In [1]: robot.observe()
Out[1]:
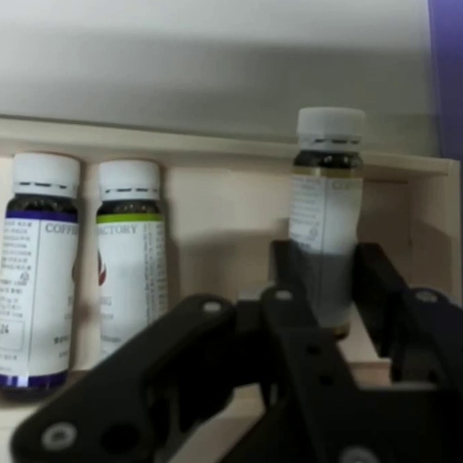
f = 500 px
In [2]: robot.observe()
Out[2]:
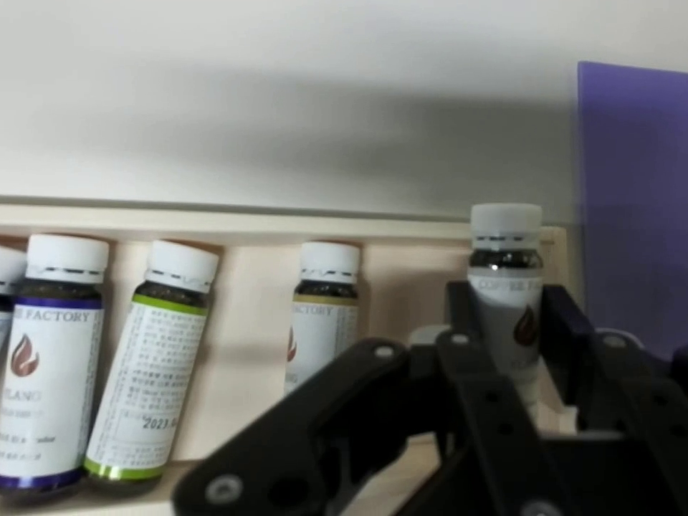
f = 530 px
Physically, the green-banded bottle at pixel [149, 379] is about 77 mm in length.
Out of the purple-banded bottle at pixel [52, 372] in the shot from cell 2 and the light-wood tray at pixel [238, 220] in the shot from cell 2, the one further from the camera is the light-wood tray.
